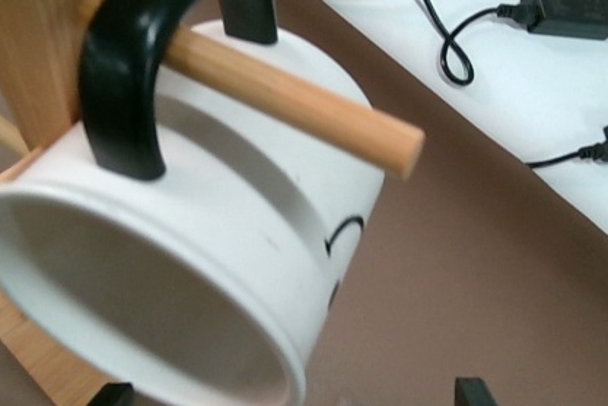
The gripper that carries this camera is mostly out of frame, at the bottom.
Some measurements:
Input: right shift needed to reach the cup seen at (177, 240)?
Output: No
